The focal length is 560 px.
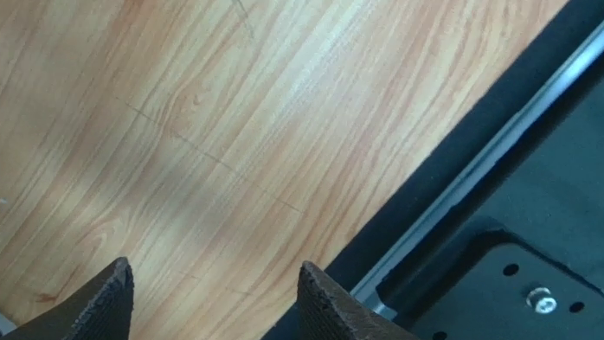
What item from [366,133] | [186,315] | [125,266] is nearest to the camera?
[125,266]

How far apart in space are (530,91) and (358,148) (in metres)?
0.061

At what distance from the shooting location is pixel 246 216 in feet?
0.680

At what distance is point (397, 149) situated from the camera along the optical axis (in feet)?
0.676

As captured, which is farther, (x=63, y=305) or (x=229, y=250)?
(x=229, y=250)

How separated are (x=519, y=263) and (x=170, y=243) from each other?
136 mm

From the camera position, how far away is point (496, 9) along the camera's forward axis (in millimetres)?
188

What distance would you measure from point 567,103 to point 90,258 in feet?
0.589

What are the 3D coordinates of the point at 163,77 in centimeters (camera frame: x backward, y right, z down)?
(-17.6, -4.5, -2.9)

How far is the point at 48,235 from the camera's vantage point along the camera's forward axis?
7.66 inches

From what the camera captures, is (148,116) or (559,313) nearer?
(148,116)

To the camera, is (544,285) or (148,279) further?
(544,285)

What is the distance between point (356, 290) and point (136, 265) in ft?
0.307

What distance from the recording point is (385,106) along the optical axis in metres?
0.197

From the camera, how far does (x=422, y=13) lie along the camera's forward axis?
0.603 feet

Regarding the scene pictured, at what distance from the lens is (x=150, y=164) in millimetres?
190

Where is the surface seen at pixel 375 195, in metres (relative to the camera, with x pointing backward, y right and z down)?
(-0.214, 0.026, 0.010)

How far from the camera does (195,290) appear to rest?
22.0 centimetres

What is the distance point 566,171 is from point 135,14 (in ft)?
0.537

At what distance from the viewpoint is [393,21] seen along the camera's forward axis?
18.3cm

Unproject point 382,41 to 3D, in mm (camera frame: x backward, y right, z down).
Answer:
(-185, 24, -40)

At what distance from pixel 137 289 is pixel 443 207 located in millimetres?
124

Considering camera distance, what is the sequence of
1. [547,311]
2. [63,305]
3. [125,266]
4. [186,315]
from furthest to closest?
[547,311] > [186,315] > [125,266] > [63,305]
